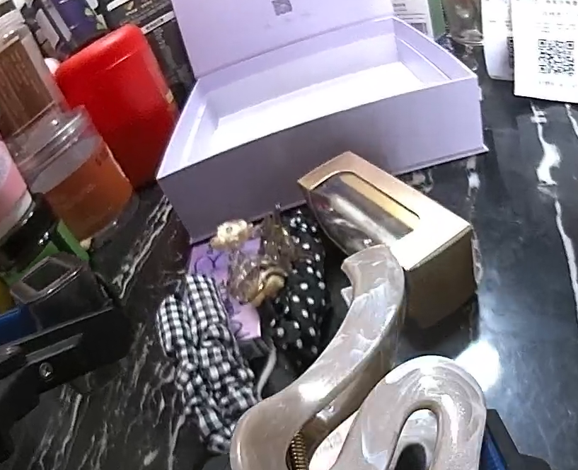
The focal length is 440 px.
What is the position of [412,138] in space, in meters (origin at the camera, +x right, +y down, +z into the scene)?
(0.078, -0.065, 0.273)

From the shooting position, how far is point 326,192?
0.227 m

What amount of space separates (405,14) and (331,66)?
0.361ft

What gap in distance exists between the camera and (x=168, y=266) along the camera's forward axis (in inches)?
12.15

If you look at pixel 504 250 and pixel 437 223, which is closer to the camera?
pixel 437 223

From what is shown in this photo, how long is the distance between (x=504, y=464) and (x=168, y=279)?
25.7 centimetres

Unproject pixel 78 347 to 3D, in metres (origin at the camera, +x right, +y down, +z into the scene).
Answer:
(-0.070, 0.033, 0.128)

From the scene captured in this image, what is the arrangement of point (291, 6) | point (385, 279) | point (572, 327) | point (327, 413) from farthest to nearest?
point (291, 6), point (572, 327), point (385, 279), point (327, 413)

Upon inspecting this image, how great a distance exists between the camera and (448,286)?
0.183 metres

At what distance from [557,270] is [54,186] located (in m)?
0.367

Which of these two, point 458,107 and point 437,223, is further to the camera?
point 458,107

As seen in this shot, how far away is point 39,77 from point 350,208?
30.4cm

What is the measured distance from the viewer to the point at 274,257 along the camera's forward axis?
8.49 inches

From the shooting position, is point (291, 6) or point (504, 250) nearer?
point (504, 250)

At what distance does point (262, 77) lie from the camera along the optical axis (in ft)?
1.497

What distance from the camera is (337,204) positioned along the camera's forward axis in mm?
220

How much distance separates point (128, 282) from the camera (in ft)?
1.028

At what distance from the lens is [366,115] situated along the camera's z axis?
10.38 inches

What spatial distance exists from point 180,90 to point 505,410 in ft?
1.506

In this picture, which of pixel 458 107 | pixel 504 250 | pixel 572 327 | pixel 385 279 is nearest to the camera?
pixel 385 279

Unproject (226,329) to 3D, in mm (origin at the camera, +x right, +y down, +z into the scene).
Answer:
(-30, 43, 198)

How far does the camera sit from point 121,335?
0.476 ft

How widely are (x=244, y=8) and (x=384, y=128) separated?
26.2 centimetres
